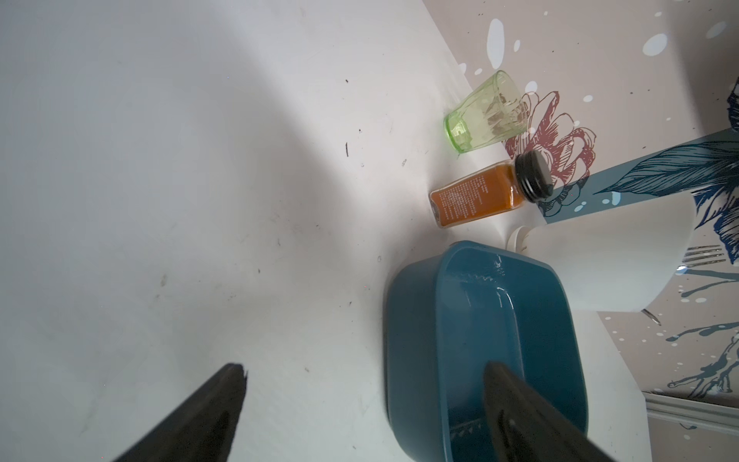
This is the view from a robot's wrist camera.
Does the orange spice bottle have a width larger than 2 centimeters? Write 1 for yes and 0 for no.
1
So how far away from us is the orange spice bottle in this picture?
23.9 centimeters
